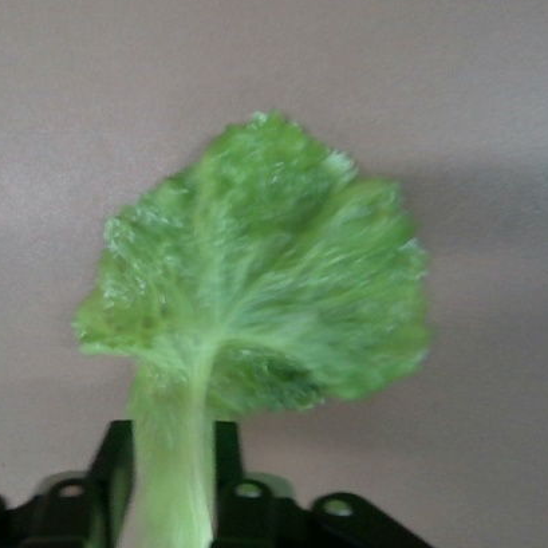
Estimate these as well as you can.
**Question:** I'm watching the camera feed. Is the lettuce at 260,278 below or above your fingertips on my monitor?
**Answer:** above

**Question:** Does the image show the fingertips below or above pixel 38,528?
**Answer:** above

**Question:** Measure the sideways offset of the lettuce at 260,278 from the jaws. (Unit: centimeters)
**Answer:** right by 2.9 cm

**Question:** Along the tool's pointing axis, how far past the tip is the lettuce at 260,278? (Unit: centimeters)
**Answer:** about 1.2 cm

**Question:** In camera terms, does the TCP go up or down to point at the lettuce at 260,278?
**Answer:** up

